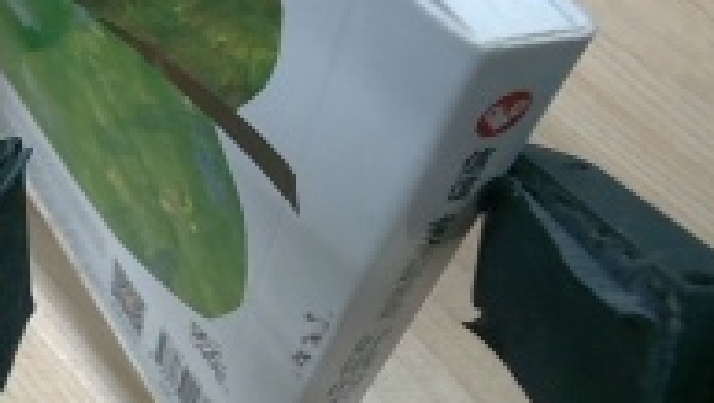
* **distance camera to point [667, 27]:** 28 cm
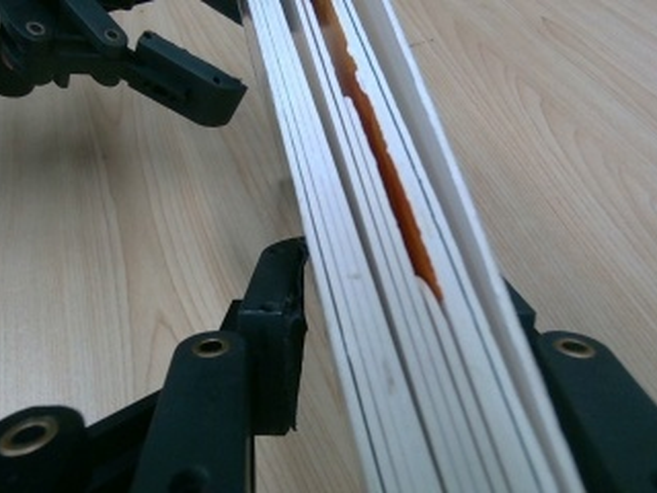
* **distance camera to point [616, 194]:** 22 cm
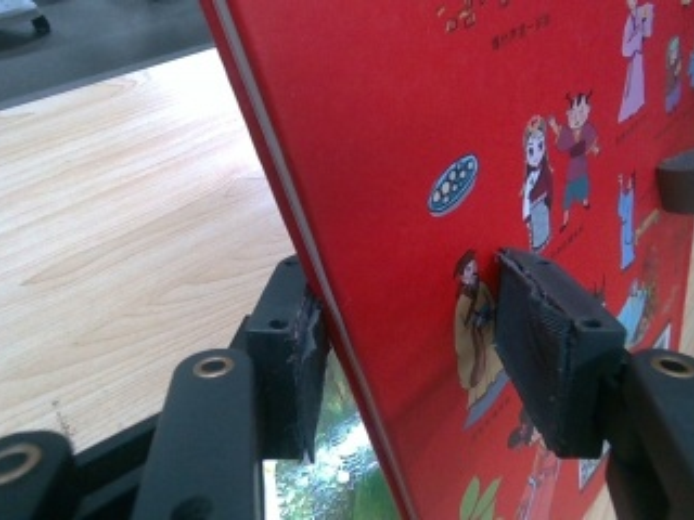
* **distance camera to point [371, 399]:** 8 cm
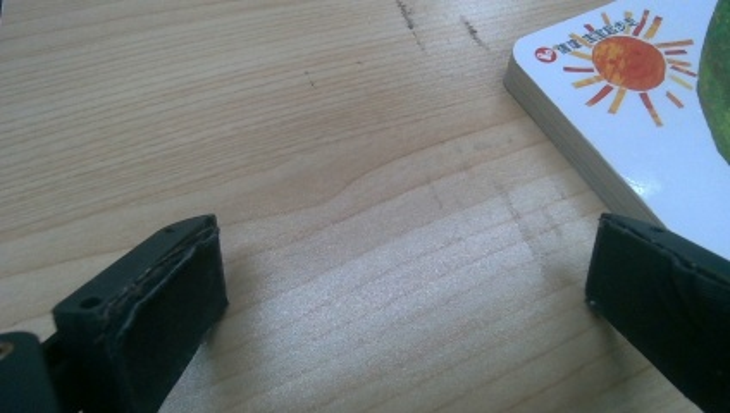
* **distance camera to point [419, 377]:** 9 cm
